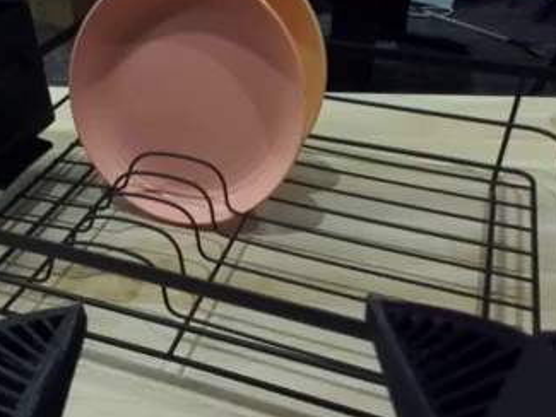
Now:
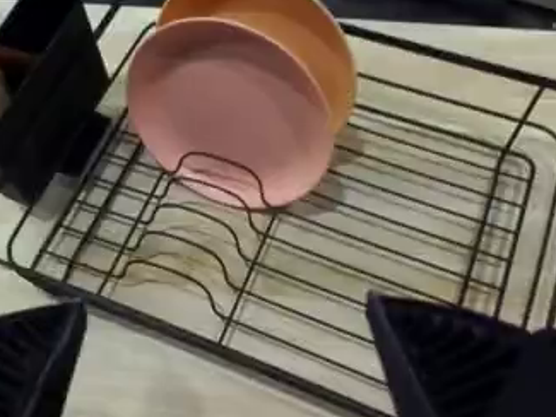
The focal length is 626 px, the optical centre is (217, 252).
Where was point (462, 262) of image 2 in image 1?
[475, 271]
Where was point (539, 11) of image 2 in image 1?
hidden
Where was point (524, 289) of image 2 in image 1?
out of view
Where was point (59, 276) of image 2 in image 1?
out of view
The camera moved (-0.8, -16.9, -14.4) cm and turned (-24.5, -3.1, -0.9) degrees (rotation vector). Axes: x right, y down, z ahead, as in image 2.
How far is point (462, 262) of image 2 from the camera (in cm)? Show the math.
Same point in image 1: (475, 271)
Lens distortion: small
Corrected for the turn = (475, 271) rotated by (24.5, 3.1, 0.9) degrees = (542, -9)
Parallax in y = -9 - 262 = -271 px
Pixels from centre = -9 - 252 = -261 px
Depth = (focal length * move down - pixels from centre * move ahead) / parallax = (626 * (-16.9) - (-261) * (-14.4)) / (-271) = (-10579.4 - 3758.4) / (-271) = -14337.8 / (-271) = 52.9 cm
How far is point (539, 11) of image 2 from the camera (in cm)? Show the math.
Same point in image 1: hidden, so can't triangulate
Depth by eye ~ 183.1 cm
